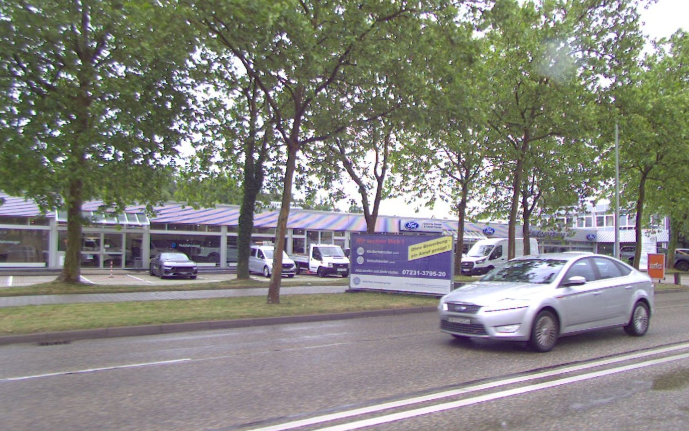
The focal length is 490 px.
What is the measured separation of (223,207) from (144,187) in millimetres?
14714

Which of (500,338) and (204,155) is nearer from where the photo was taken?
(500,338)

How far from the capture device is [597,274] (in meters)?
8.25

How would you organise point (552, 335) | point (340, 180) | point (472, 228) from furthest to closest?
point (472, 228) → point (340, 180) → point (552, 335)

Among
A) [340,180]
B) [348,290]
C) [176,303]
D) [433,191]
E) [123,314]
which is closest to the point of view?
[123,314]

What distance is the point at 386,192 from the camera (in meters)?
28.1

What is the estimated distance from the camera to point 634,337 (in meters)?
8.36

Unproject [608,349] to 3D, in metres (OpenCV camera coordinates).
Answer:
(3.90, 1.91, 7.29)

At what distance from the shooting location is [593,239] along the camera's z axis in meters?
58.2

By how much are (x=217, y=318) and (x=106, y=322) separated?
2171 millimetres

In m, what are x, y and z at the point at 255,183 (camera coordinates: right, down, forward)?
(-3.40, -1.18, 18.91)

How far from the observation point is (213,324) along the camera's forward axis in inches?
407

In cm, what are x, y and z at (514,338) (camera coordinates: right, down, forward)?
(284, 198, 821)

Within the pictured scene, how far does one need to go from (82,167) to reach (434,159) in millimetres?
19572

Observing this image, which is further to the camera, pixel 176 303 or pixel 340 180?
pixel 340 180

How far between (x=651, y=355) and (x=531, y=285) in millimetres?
1885

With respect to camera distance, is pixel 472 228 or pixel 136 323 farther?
pixel 472 228

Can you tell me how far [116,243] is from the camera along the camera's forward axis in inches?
1407

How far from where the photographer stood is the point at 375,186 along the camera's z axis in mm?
22519

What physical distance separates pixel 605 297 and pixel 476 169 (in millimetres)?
23607

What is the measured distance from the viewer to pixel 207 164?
2023cm

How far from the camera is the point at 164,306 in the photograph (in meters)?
11.5

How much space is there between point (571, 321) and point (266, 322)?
6.08 metres
